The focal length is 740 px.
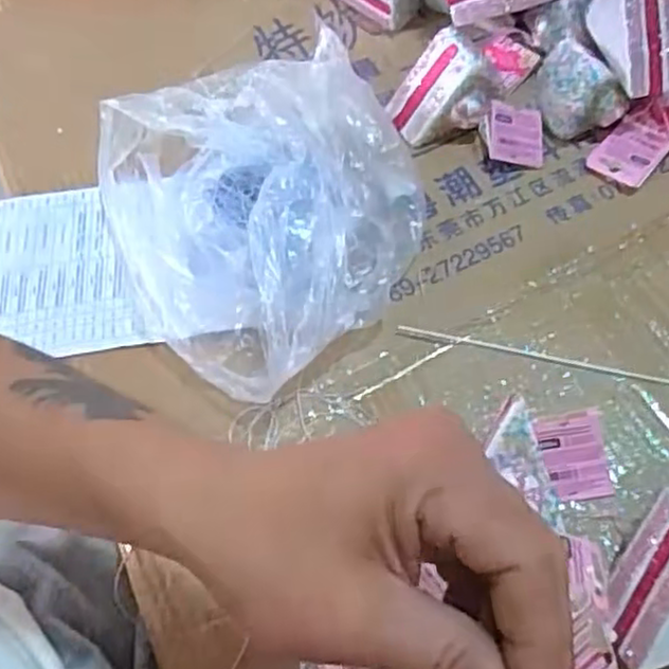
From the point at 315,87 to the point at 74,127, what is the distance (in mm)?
441

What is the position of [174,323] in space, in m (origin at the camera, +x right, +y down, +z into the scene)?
(-0.111, -0.009, 0.526)

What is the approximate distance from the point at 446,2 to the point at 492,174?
0.17 metres

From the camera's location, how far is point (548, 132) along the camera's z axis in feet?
1.92

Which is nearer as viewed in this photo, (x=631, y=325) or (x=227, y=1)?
(x=631, y=325)

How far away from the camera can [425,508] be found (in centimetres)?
22.3

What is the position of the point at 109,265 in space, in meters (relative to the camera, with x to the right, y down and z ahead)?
(-0.164, -0.052, 0.553)

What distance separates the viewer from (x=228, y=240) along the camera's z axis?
20.51 inches

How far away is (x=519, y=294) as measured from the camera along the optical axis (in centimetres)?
52.1

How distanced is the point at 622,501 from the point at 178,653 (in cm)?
26.9

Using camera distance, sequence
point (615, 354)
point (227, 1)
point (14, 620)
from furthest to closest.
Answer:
point (227, 1)
point (615, 354)
point (14, 620)

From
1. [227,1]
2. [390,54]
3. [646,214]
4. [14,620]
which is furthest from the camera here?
[227,1]

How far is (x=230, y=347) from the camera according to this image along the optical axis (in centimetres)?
49.8

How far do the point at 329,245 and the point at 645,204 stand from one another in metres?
0.25

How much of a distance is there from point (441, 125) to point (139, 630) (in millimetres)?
414

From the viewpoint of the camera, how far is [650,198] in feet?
1.80

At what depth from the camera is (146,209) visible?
1.835 ft

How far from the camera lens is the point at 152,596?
445 millimetres

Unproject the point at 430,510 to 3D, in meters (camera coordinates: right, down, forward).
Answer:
(0.029, 0.052, 0.223)

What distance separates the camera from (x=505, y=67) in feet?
2.01

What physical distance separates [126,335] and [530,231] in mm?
304

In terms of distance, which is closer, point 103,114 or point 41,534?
point 41,534
